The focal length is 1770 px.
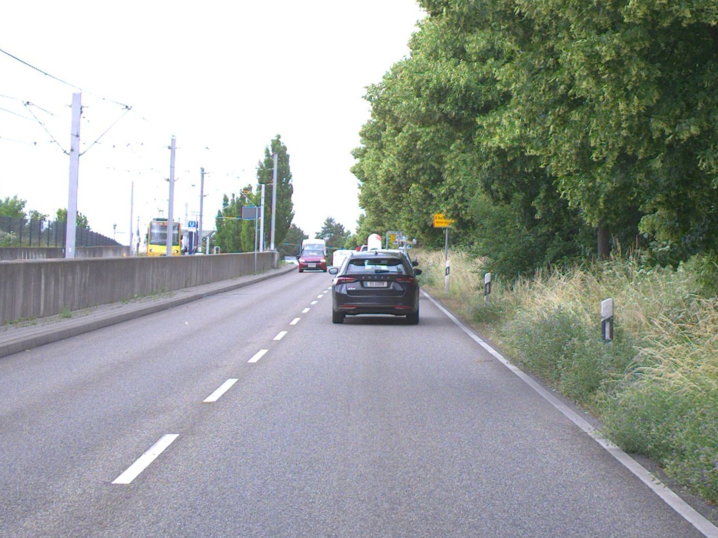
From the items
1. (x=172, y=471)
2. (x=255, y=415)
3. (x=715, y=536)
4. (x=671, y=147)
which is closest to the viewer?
(x=715, y=536)

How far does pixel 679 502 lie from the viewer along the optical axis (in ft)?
35.2

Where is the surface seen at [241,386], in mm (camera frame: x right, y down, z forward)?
(-1286, 1281, 19444)

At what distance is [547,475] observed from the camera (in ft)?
39.3

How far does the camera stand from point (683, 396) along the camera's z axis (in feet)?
39.4

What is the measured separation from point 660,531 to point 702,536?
290mm

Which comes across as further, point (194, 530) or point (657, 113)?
point (657, 113)

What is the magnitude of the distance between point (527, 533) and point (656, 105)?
768cm

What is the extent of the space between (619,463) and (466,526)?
3.20 meters

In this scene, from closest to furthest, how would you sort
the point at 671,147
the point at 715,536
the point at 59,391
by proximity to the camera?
1. the point at 715,536
2. the point at 59,391
3. the point at 671,147

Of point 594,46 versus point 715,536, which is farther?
point 594,46

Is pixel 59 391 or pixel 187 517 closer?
pixel 187 517

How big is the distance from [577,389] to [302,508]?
8.21 metres

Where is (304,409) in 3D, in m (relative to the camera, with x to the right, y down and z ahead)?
(-0.52, 1.32, 16.71)

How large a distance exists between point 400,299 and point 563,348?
48.6ft

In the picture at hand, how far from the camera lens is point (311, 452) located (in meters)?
13.2

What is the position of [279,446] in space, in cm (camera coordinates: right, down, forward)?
(-61, 136, 1365)

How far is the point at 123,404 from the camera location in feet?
56.3

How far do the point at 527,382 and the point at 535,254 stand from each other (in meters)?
22.8

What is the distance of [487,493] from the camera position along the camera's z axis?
36.5ft

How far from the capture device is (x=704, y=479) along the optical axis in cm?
1077

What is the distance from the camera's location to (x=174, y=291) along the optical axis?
156 ft

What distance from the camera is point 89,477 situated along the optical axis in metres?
11.8
